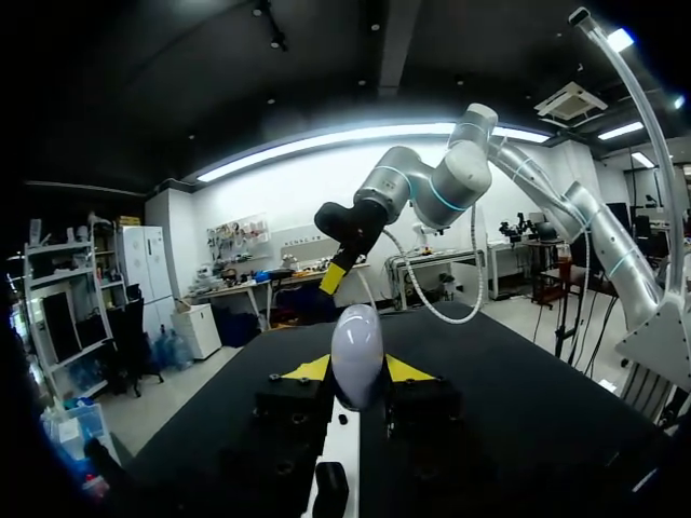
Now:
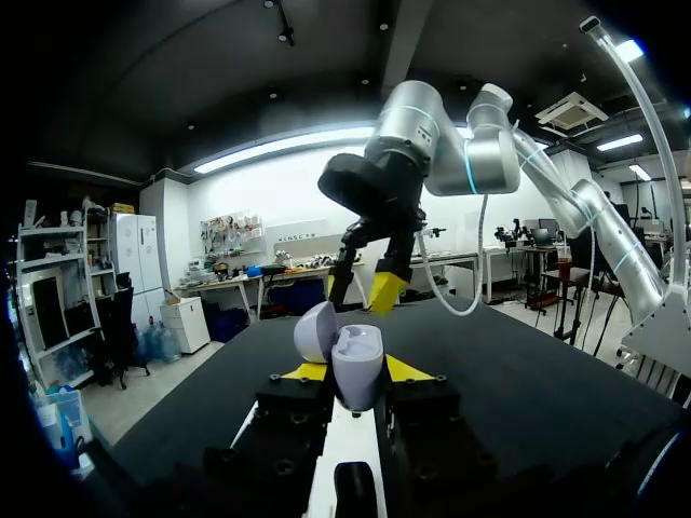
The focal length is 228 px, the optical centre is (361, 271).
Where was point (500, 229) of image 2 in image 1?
[504, 224]
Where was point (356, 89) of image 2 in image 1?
[354, 90]
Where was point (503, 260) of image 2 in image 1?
[509, 255]
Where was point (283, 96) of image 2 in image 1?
[281, 101]
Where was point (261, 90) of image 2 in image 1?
[259, 95]
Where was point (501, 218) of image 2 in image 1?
[506, 212]
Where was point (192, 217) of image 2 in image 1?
[198, 225]
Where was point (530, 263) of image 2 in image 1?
[536, 257]
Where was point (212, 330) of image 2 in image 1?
[223, 336]
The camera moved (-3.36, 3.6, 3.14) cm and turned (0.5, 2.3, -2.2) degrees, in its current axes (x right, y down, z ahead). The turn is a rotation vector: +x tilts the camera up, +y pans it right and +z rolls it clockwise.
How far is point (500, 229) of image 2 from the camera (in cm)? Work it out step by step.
Match in image 1: (504, 224)
Lens distortion: too large to triangulate
Depth ≈ 262.8 cm
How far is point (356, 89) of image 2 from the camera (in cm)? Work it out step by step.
Match in image 1: (354, 90)
Lens distortion: too large to triangulate
Depth ≈ 245.2 cm
